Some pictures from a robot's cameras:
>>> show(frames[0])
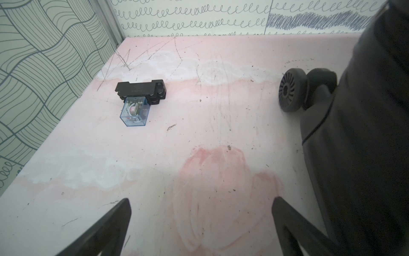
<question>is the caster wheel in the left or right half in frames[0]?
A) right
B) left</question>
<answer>A</answer>
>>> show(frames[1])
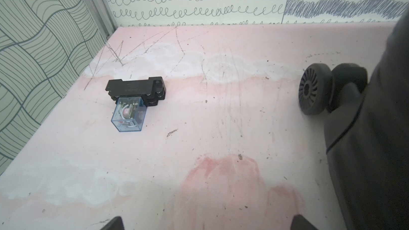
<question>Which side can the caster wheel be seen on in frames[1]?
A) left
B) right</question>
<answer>B</answer>
